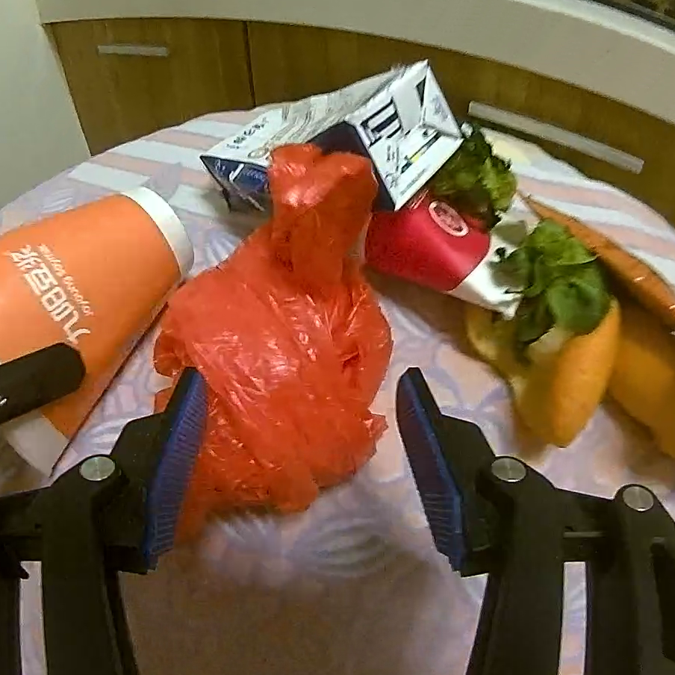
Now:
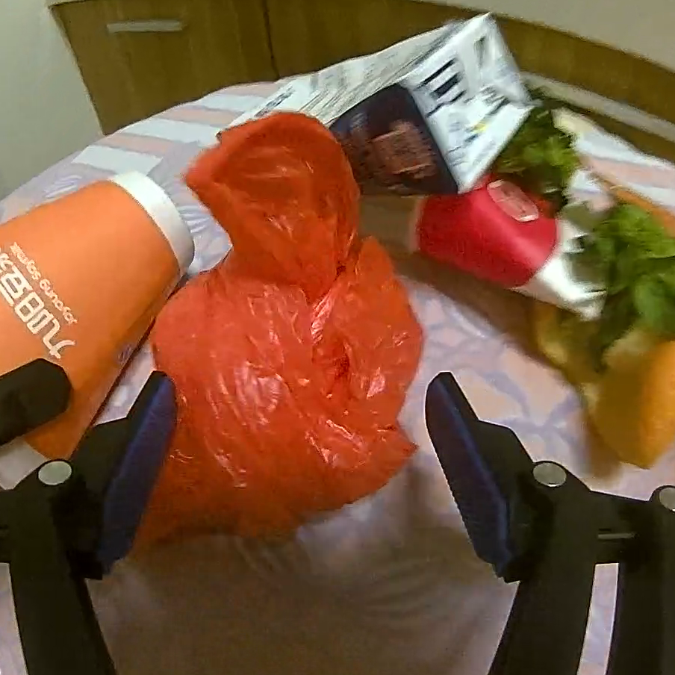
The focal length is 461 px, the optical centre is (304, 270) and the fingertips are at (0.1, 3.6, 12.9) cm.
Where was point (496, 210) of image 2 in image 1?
[434, 227]
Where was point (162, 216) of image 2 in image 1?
[168, 227]
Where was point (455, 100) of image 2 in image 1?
[393, 134]
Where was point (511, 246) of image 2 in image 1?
[444, 256]
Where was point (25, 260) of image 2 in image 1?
[52, 258]
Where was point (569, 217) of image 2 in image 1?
[498, 232]
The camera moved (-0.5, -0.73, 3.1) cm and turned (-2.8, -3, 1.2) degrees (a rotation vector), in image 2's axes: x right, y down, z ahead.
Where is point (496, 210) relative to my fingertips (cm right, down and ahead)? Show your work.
Same point in image 1: (434, 227)
Lens distortion: too large to triangulate
Depth by eye ~ 14.7 cm
Right of the camera ~ 6.6 cm
Down from the camera ~ -2.0 cm
Offset = (right, down, depth) - fingertips = (6.6, -2.0, 14.7) - (0.1, 3.6, 12.9) = (6.5, -5.6, 1.8) cm
Between the fingers? no
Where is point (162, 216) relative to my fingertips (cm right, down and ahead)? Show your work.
Same point in image 1: (168, 227)
Lens distortion: too large to triangulate
Depth by eye ~ 16.5 cm
Right of the camera ~ -5.3 cm
Down from the camera ~ -2.0 cm
Offset = (right, down, depth) - fingertips = (-5.3, -2.0, 16.5) - (0.1, 3.6, 12.9) = (-5.4, -5.6, 3.6) cm
Between the fingers? no
